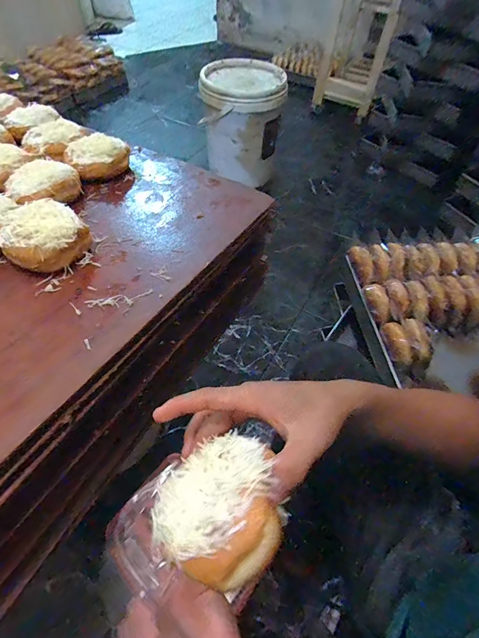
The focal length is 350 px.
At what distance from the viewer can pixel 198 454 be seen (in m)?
0.25

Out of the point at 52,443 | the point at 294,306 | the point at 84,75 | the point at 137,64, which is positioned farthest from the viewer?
the point at 137,64

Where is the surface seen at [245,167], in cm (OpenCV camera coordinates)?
(2.4, -59.0, 134.5)

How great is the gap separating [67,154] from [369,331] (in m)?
0.59

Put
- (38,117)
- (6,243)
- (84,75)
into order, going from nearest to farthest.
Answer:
(6,243), (38,117), (84,75)

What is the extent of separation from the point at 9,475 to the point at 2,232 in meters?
0.25

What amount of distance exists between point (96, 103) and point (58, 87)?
0.600 ft

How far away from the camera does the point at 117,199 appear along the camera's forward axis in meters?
0.49

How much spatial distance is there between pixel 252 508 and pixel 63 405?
19.9 cm

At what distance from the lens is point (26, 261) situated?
1.229ft

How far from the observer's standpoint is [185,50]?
2.11m

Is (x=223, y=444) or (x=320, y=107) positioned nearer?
(x=223, y=444)

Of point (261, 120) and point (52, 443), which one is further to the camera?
point (261, 120)

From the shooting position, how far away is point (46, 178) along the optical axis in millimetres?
442

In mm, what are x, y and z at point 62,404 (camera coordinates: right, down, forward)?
(-155, 75, 304)

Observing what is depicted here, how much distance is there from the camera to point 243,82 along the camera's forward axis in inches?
48.44

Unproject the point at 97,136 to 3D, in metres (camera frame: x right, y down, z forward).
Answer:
(-0.214, -0.275, 0.520)

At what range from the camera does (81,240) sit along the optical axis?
402mm

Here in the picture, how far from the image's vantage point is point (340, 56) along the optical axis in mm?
1908

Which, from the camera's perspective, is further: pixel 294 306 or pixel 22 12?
pixel 22 12

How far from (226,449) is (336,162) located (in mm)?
1823

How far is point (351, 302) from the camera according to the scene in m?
0.76

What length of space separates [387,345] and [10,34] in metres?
2.45
